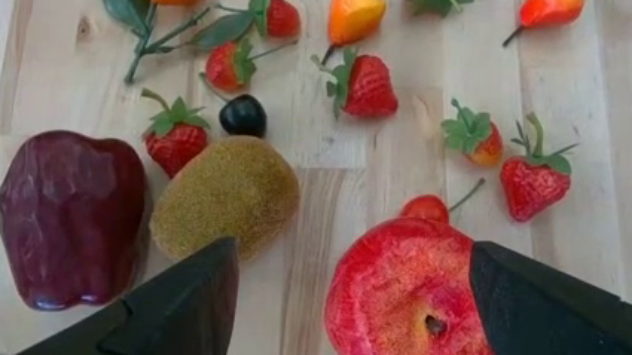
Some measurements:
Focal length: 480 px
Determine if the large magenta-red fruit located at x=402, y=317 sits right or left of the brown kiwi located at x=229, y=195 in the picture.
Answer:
right
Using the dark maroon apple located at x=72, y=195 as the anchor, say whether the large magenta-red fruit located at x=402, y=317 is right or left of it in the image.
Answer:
right
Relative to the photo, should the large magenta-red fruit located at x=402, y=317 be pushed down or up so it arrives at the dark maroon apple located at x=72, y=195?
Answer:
up
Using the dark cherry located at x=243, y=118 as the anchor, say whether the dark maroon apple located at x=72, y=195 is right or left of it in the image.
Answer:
left
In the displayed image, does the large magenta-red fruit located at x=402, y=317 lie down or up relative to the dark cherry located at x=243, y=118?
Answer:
down
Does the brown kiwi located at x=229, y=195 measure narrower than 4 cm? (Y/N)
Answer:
N.
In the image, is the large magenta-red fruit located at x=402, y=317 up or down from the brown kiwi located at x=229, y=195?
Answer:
down
